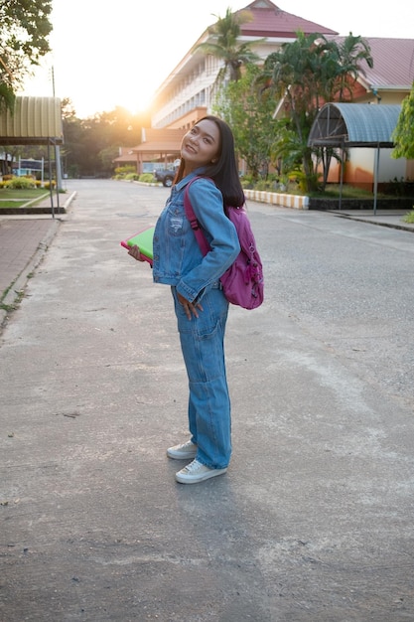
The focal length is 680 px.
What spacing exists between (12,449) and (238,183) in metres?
1.82

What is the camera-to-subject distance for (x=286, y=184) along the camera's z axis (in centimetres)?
2814

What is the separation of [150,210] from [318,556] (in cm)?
2035

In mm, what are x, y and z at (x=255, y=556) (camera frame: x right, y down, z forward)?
(183, 923, 2559)

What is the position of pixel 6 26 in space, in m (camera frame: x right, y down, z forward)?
(-5.51, -7.81, 18.72)

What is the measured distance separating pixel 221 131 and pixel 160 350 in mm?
2847

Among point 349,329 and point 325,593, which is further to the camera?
point 349,329

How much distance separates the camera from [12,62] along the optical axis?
20703mm

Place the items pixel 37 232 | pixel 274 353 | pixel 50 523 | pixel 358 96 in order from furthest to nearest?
pixel 358 96 → pixel 37 232 → pixel 274 353 → pixel 50 523

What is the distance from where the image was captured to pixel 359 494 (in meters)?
3.06

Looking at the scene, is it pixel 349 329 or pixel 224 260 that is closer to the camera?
pixel 224 260

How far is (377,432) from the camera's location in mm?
3766

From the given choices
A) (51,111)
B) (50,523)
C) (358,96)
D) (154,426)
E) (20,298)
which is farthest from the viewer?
(358,96)

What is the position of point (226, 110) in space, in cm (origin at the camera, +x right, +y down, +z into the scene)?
(93, -941, 3206)

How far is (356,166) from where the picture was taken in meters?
27.9

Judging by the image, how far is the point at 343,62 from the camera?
2633 centimetres

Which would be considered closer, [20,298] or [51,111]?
[20,298]

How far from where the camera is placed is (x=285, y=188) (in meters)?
28.2

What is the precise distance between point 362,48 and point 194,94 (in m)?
36.9

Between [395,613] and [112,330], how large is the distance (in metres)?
4.26

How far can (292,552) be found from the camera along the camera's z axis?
2588 mm

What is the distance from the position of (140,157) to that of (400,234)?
61.0m

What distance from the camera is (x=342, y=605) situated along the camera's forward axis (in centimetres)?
228
